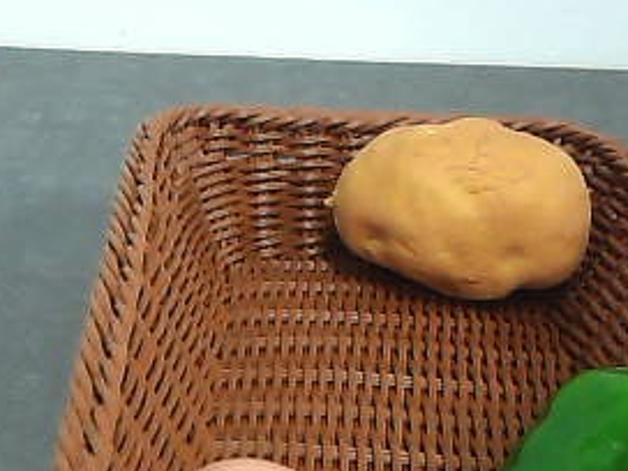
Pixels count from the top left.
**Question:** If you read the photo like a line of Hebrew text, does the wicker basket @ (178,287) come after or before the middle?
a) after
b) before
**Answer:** a

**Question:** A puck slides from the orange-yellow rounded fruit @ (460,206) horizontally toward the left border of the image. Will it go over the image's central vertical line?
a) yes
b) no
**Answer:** a

